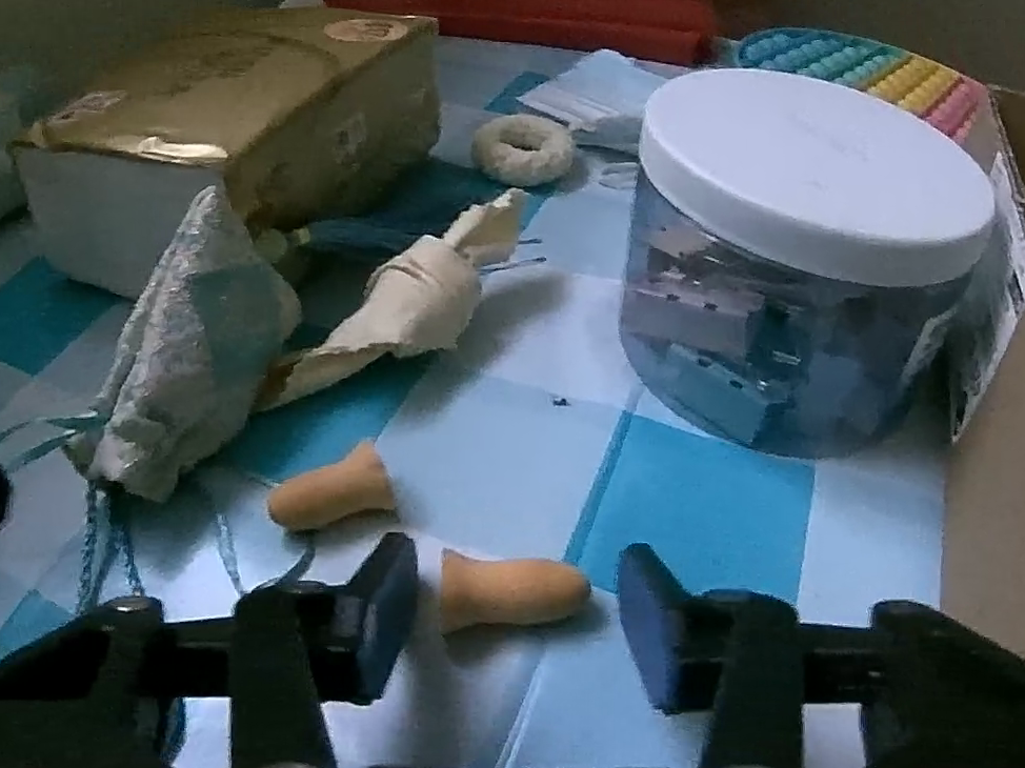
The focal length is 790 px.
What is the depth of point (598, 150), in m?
0.316
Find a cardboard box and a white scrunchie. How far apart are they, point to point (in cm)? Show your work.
Cardboard box: at (309, 108), depth ≈ 21.1 cm
White scrunchie: at (520, 150), depth ≈ 31.4 cm
Offset across the image ≈ 6.2 cm
Depth offset = 31.4 - 21.1 = 10.3 cm
Total distance = √(offset across the image² + depth offset²) = √(6.2² + 10.3²) = 12.0 cm
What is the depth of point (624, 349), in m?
0.222
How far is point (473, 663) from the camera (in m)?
0.150
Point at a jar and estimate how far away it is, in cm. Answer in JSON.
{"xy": [806, 236], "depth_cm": 15.6}
